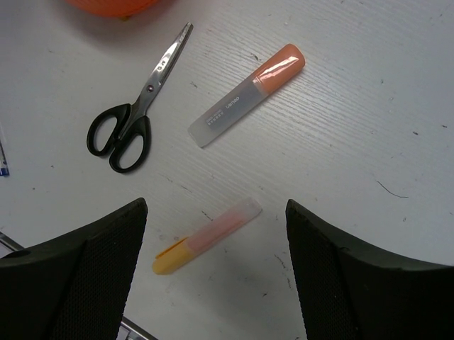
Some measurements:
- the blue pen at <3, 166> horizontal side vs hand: Left.
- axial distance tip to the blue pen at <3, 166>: 11.8 centimeters.
